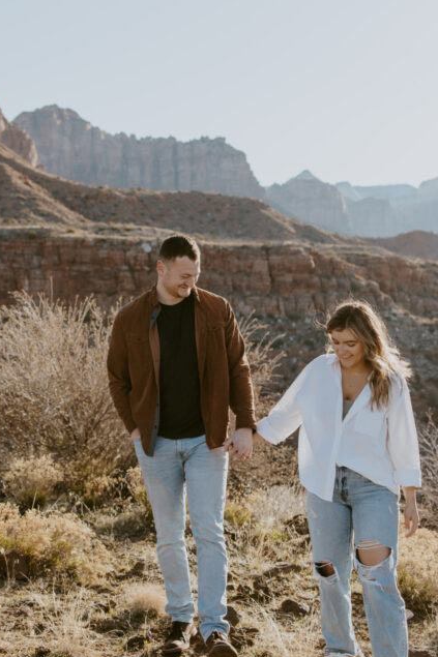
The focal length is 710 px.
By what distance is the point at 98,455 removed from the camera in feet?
23.9

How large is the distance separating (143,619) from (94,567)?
2.28ft

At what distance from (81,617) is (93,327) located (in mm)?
4871

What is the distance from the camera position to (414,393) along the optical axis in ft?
88.1

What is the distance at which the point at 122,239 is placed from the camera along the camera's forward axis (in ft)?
109

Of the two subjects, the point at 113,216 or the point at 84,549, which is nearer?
the point at 84,549

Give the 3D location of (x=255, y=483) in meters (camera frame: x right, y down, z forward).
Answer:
(0.41, 1.78, 8.37)

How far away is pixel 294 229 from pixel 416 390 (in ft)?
105

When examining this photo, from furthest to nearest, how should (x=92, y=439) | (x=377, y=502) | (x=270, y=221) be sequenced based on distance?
(x=270, y=221), (x=92, y=439), (x=377, y=502)

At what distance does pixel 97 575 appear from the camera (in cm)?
466

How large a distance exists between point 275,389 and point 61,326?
1349 cm

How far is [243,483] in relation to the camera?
319 inches

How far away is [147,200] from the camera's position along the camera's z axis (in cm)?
5288

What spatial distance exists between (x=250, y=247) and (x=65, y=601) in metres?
32.6

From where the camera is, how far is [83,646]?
3.57 metres

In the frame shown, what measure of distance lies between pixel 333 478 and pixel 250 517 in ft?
10.7

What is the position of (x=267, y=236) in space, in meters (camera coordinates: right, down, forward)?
(3.61, -6.90, 52.69)

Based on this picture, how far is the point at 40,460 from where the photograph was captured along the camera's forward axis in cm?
622

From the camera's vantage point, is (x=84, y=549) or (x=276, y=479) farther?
(x=276, y=479)

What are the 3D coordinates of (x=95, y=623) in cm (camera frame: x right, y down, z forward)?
(-68, 160, 395)

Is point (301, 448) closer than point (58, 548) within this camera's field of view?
Yes

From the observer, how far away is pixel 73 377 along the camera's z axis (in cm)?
716

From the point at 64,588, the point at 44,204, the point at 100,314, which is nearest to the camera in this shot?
the point at 64,588
